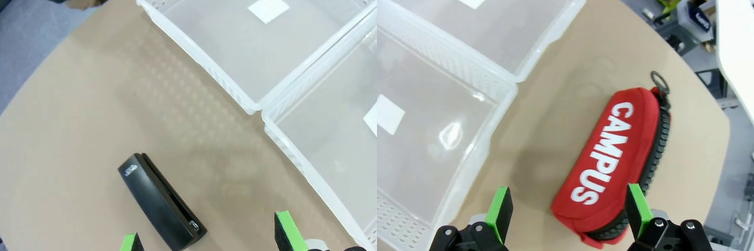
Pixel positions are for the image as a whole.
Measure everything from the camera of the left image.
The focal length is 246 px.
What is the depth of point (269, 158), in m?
0.28
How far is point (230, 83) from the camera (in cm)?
21.0
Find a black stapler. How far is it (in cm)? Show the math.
Pixel: (162, 211)
Endpoints: (125, 161), (192, 244)
Size in pixels = sqrt((192 - 125)**2 + (244 - 161)**2) = 107 px
True size ~ 11.2 cm
Depth = focal length * true size / size in pixels = 246 * 11.2 / 107 = 25.7 cm
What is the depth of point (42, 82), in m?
0.32
